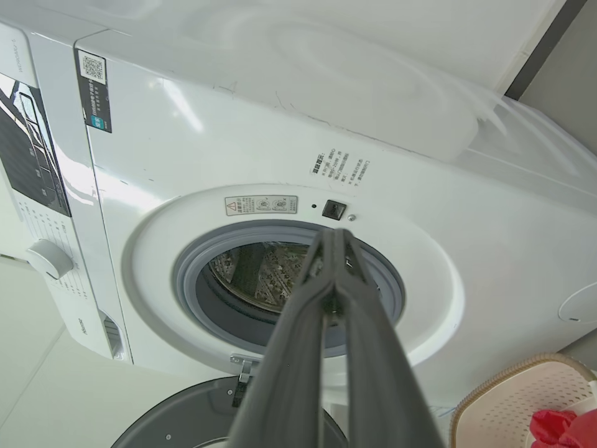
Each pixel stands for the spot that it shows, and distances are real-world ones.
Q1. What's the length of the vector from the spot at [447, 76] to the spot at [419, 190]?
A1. ~525 mm

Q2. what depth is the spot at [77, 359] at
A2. ~1068 mm

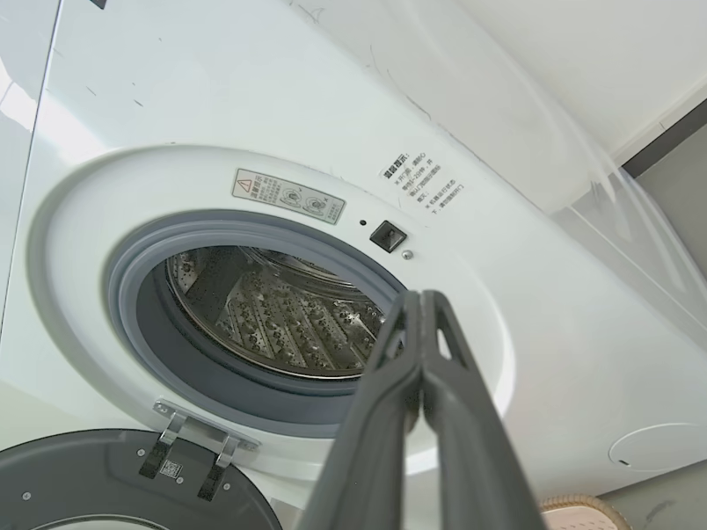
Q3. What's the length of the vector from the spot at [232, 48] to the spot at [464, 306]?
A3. ~254 mm

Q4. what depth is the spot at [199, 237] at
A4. ~376 mm

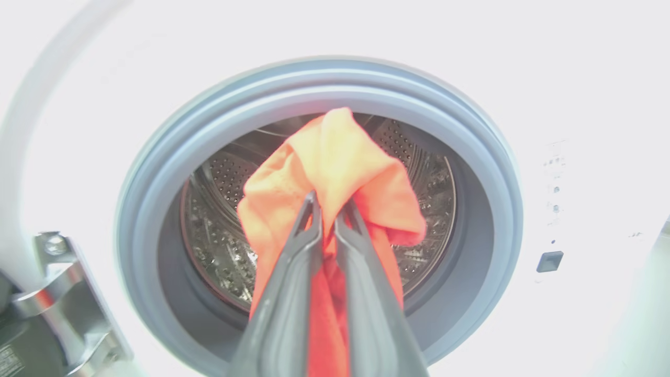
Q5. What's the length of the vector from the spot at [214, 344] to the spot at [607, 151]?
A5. ~382 mm

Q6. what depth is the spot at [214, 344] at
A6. ~251 mm

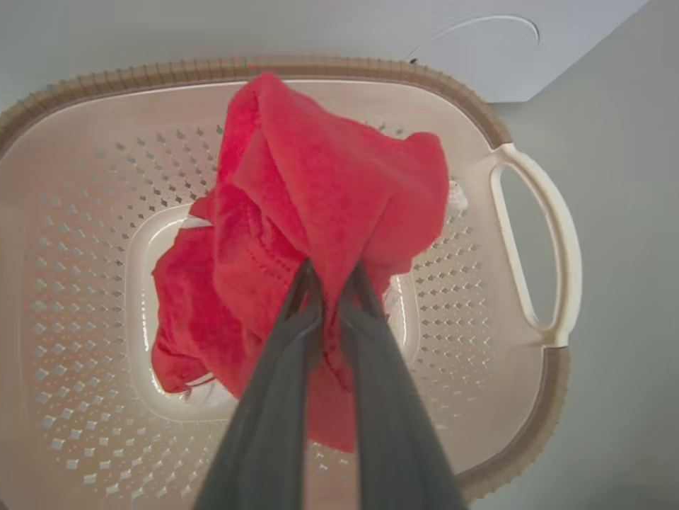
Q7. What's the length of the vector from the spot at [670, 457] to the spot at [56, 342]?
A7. ~545 mm

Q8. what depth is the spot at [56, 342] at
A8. ~207 mm

